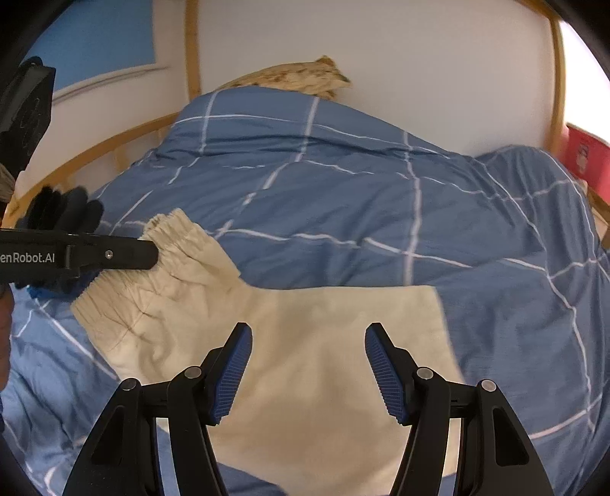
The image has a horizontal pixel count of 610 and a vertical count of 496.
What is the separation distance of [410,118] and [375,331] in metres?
1.013

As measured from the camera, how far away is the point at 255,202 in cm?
42.5

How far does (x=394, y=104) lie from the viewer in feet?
2.530

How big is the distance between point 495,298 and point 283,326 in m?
0.295

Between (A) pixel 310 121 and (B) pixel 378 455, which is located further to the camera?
(A) pixel 310 121

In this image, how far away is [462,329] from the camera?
0.237 metres

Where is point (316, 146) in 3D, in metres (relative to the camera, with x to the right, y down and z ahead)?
(0.024, -0.347, 0.643)

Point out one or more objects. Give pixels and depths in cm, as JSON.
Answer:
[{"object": "blue checked duvet", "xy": [343, 198], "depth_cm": 42.3}, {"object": "beige patterned pillow", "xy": [293, 78], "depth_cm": 58.9}]

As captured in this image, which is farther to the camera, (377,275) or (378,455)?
(377,275)

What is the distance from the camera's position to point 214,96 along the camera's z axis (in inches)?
23.31

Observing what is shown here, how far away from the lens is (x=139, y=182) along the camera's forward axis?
550mm

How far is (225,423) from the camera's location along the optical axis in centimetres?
16.4

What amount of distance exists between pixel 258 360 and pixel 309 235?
0.204 meters

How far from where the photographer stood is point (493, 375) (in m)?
0.181

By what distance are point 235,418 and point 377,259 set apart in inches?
10.66

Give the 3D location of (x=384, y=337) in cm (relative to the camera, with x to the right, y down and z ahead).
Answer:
(3.5, 3.4, 9.9)

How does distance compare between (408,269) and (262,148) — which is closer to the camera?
(408,269)

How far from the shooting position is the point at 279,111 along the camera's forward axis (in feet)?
1.986
